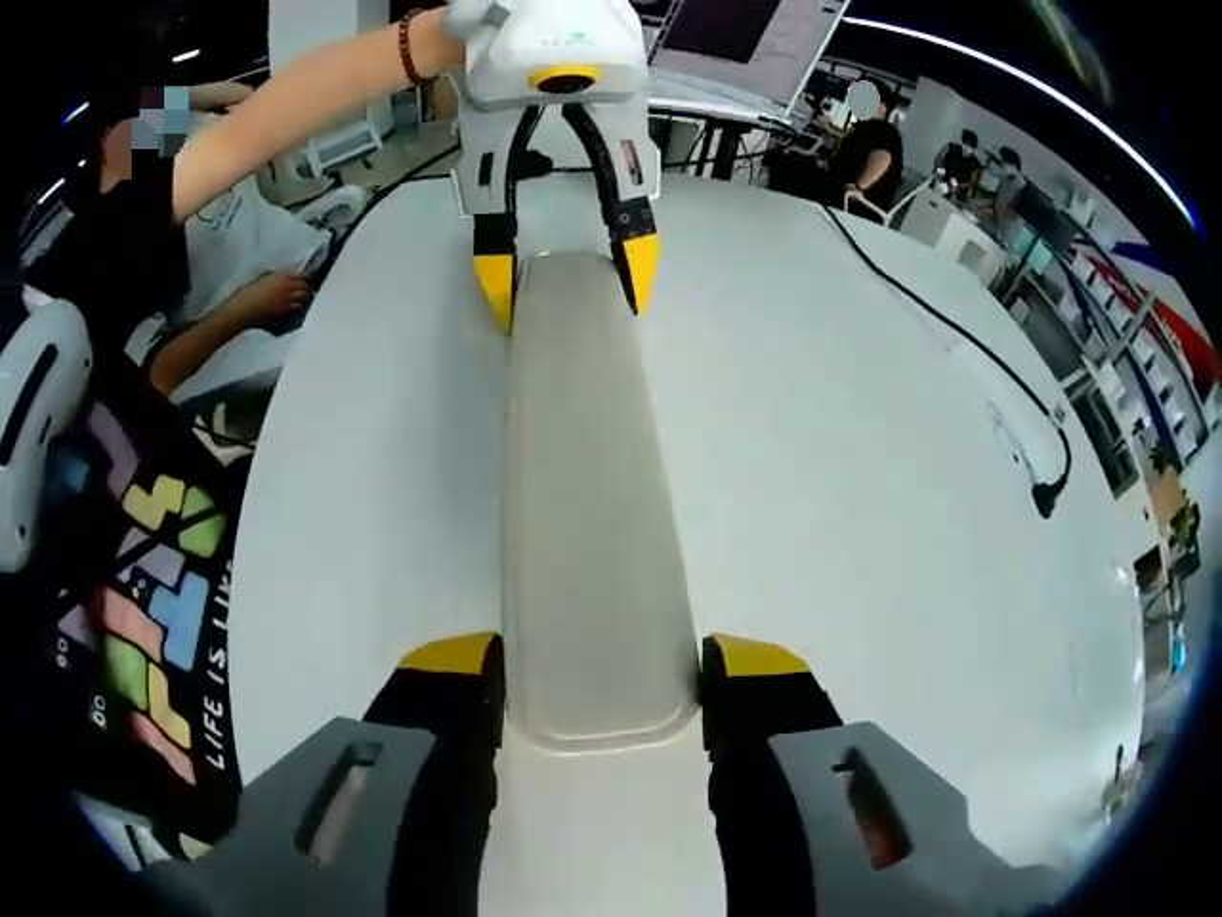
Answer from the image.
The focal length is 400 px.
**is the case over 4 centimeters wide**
yes

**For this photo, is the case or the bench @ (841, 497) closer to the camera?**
Pretty sure it's the case.

